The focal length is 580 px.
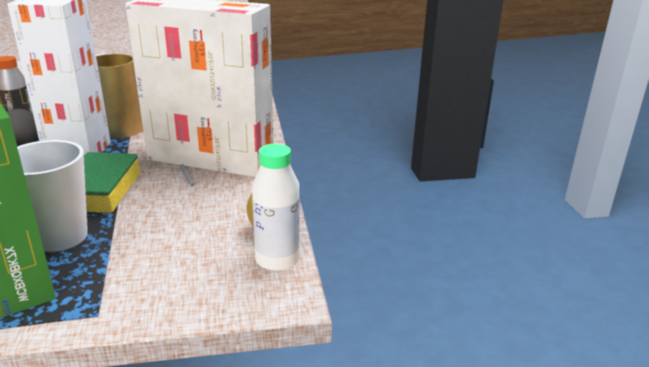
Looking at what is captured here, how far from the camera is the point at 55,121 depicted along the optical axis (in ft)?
2.55

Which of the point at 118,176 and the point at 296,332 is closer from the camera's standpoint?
the point at 296,332

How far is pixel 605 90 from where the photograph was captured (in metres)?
2.13

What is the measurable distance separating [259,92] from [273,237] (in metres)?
0.24

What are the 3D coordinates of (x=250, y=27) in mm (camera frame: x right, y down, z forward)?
(-87, -184, 686)

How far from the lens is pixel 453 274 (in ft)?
6.50

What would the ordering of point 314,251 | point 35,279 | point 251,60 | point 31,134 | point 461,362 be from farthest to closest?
point 314,251 > point 461,362 > point 31,134 > point 251,60 > point 35,279

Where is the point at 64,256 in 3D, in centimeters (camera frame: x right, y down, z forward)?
(-27.4, 7.7, 61.1)

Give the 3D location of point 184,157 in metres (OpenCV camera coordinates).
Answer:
(-0.193, -0.036, 0.800)

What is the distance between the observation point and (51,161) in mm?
637

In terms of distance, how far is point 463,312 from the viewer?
1811 mm

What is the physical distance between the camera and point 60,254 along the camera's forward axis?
2.016 feet

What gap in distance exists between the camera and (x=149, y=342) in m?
0.51

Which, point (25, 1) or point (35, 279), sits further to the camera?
point (25, 1)

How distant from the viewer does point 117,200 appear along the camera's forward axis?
0.70 metres

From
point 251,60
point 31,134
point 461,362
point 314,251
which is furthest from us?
point 314,251

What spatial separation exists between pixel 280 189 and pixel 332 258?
152.0 centimetres

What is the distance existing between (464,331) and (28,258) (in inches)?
56.92

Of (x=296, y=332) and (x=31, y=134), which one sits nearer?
(x=296, y=332)

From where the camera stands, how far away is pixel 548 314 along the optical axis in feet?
5.93

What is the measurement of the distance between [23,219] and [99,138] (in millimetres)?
345

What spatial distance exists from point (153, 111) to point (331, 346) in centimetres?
108.3

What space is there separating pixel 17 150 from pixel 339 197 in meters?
1.99
